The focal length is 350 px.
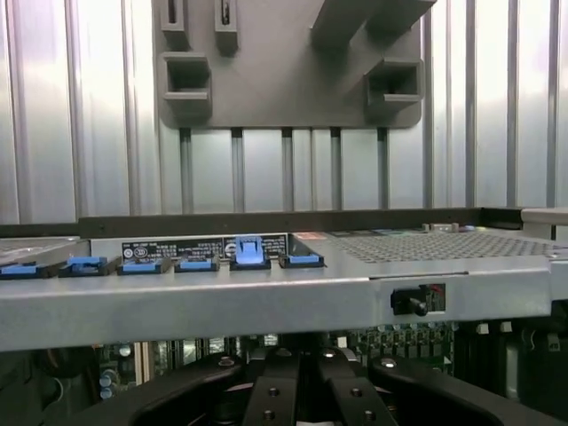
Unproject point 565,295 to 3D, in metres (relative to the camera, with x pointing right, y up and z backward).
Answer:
(0.117, -0.033, -0.143)

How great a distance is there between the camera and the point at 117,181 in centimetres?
26.5

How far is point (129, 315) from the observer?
0.347 feet

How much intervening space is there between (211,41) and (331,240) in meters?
0.18

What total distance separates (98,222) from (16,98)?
0.11m

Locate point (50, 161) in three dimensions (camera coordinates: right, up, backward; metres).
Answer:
(-0.174, 0.042, -0.258)

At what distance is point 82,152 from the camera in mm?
261

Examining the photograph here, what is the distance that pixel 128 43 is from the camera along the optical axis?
26.2 centimetres

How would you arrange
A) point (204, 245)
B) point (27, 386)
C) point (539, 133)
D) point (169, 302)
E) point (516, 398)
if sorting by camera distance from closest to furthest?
1. point (169, 302)
2. point (27, 386)
3. point (204, 245)
4. point (516, 398)
5. point (539, 133)

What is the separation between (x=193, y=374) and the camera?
94 mm

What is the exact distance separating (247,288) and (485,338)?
0.26m

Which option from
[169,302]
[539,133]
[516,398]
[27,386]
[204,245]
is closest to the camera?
[169,302]

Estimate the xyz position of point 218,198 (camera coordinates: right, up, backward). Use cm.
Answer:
(-5.1, 1.5, -27.5)

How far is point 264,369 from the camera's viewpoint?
3.87 inches

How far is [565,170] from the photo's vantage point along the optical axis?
311 millimetres

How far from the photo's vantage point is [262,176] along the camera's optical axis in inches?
10.99

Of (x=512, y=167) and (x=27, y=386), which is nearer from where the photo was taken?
(x=27, y=386)

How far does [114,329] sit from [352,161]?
22.7cm

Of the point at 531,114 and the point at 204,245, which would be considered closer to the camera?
the point at 204,245

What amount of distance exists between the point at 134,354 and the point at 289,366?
0.19 m

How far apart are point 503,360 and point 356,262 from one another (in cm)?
23.3

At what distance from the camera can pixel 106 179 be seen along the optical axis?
26.4 cm

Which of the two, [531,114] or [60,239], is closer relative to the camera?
[60,239]
